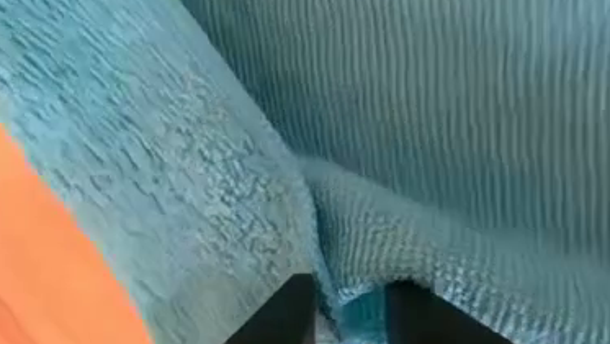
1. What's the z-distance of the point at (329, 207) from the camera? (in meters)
Close to 0.111 m.
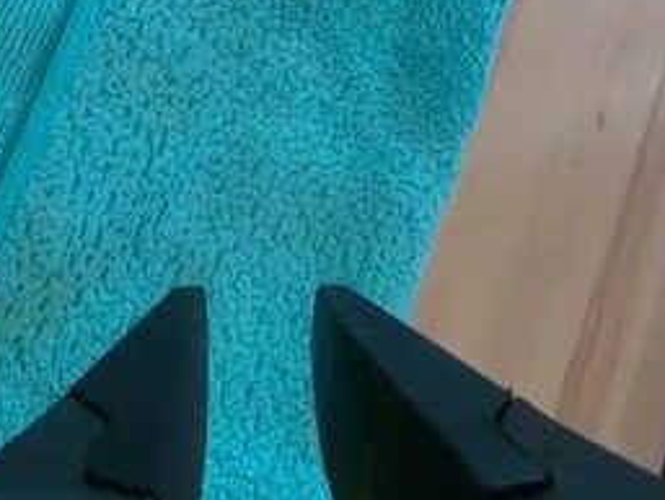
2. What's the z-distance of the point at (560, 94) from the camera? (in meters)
Close to 0.333 m.
